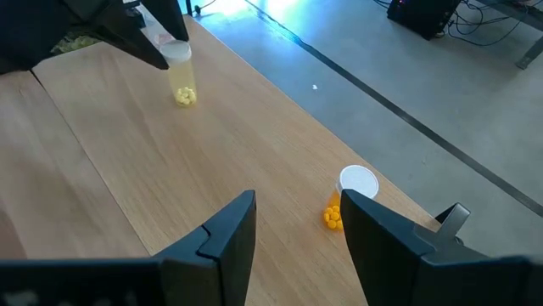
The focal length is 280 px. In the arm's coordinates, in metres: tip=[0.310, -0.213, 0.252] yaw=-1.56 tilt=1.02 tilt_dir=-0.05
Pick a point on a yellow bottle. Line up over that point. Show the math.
Yellow bottle: pixel (180, 71)
Where the gripper would land: (278, 276)
Offset right in the image ≈ -0.096 m
Offset up in the image ≈ 0.166 m
Image right, in the arm's axes = (cos(yaw), sin(yaw)) = (cos(-1.56), sin(-1.56)) = (0.011, -1.000)
Image up, in the arm's axes = (-sin(yaw), cos(yaw)) = (1.000, 0.011)
Move = offset right × image right + offset up × image up = -0.096 × (0.011, -1.000) + 0.166 × (1.000, 0.011) = (0.165, 0.098) m
Goal = tip + move = (0.310, -0.213) + (0.165, 0.098) = (0.475, -0.115) m
Length of the move = √(0.165² + 0.098²) = 0.192 m
Lined up already (within 0.02 m)? 0.192 ≥ 0.02, so no
